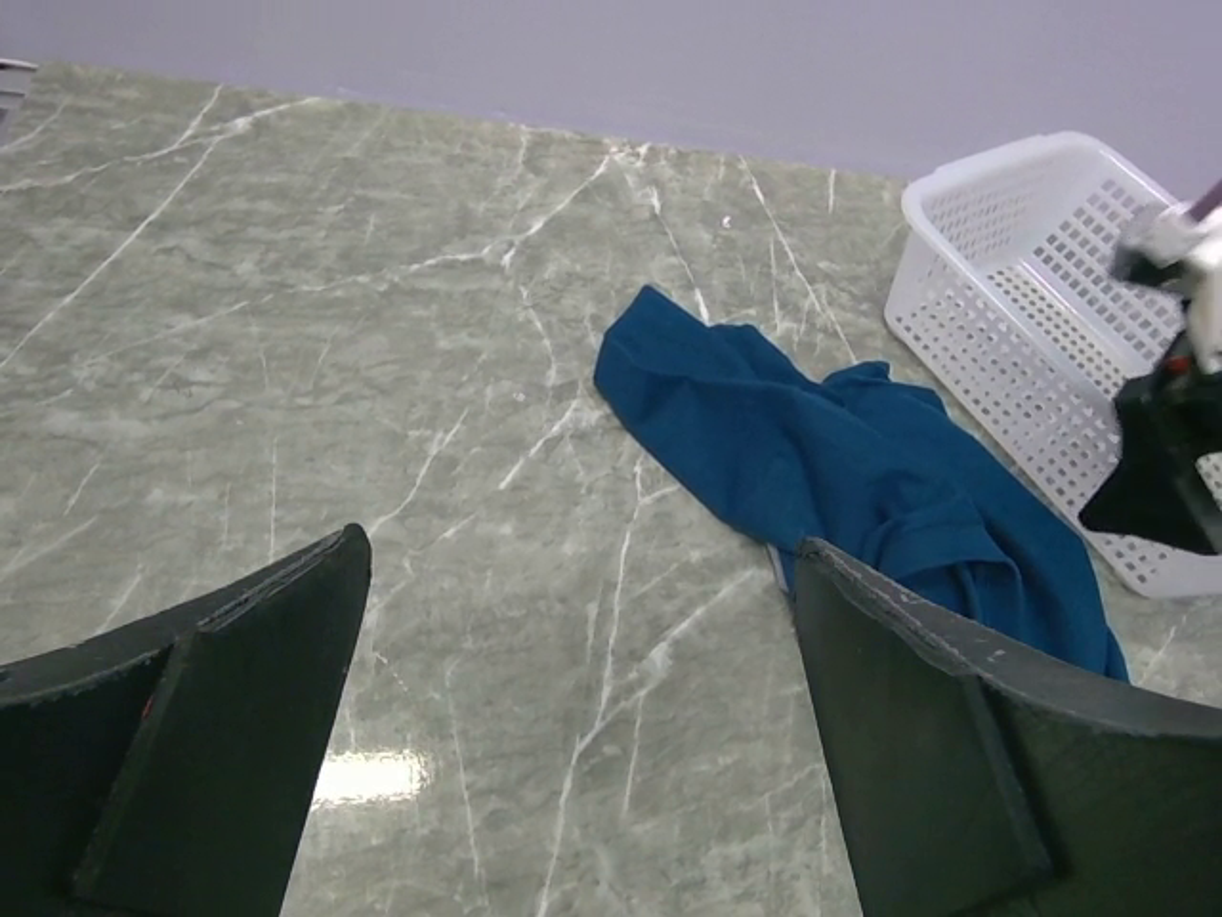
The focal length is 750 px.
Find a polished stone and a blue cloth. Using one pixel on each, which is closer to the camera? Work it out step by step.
Polished stone: at (294, 316), depth: about 45.9 cm
Blue cloth: at (854, 459), depth: about 40.2 cm
Depths: 40.2 < 45.9
Closer to the camera: blue cloth
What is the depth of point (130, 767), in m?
0.077
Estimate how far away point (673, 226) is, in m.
0.587
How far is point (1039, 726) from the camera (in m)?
0.065
